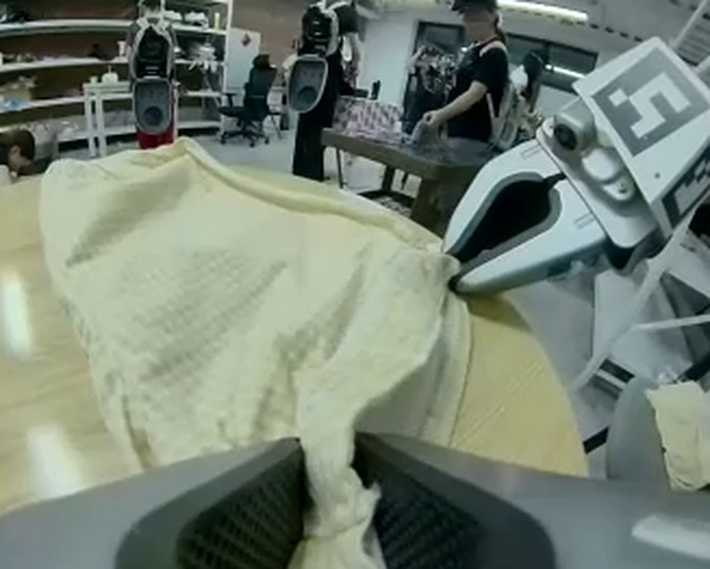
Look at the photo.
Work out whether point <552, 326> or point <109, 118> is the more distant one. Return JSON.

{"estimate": "point <109, 118>"}

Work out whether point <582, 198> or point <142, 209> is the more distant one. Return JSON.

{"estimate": "point <142, 209>"}

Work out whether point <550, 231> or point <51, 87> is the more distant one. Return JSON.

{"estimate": "point <51, 87>"}

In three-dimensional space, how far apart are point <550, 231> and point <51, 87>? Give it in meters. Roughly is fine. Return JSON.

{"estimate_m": 4.6}

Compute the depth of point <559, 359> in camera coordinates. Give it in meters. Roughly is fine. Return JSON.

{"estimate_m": 1.5}

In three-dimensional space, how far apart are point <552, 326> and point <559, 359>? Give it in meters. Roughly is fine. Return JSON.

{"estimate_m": 0.3}

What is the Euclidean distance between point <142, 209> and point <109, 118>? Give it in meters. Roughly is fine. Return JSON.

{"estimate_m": 4.7}

